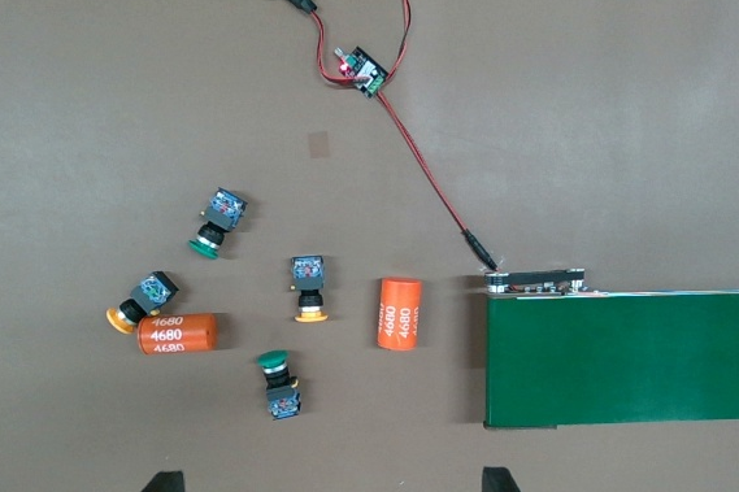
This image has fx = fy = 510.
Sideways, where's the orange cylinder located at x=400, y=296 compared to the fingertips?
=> Right: 5 cm
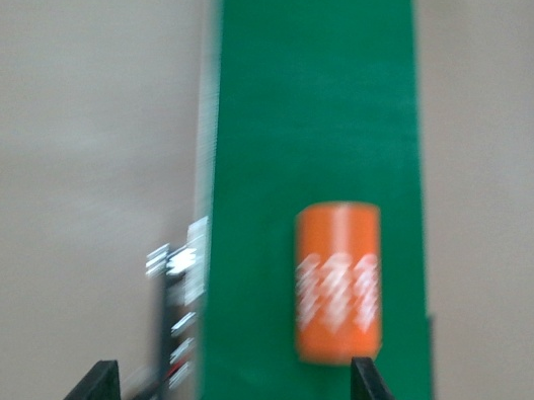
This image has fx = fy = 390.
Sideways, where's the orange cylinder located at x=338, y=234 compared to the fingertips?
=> Right: 5 cm
